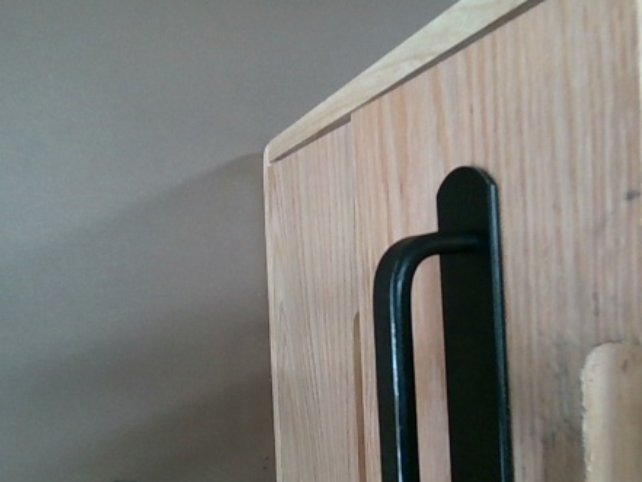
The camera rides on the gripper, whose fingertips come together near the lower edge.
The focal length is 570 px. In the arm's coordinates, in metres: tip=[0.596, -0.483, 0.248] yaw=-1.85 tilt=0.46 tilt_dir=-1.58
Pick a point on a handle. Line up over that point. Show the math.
Handle: at (465, 241)
Spot straight below the gripper: (170, 347)
Error right in the image ≈ 0.053 m
Error up in the image ≈ 0.064 m
Image right, in the arm's axes = (cos(yaw), sin(yaw)) = (cos(-1.85), sin(-1.85)) = (-0.276, -0.961)
Image up, in the arm's axes = (-sin(yaw), cos(yaw)) = (0.961, -0.276)
Move = error right × image right + error up × image up = 0.053 × (-0.276, -0.961) + 0.064 × (0.961, -0.276) = (0.047, -0.069) m
Target = tip + move = (0.596, -0.483) + (0.047, -0.069) = (0.643, -0.552) m
Distance to move = √(0.047² + (-0.069)²) = 0.083 m
Already lined up (within 0.02 m)? 0.083 ≥ 0.02, so no
